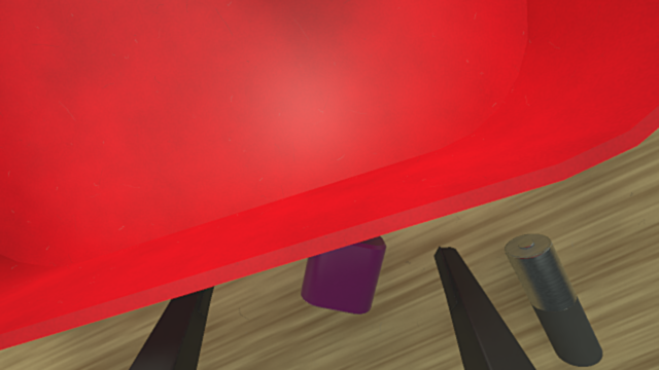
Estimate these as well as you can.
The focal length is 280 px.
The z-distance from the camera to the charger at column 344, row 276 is thirteen centimetres.
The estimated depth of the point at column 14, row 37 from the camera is thirteen centimetres.
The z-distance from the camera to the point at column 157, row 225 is fifteen centimetres.
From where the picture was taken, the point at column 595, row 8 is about ten centimetres away.
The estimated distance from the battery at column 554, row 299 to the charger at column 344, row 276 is ten centimetres.
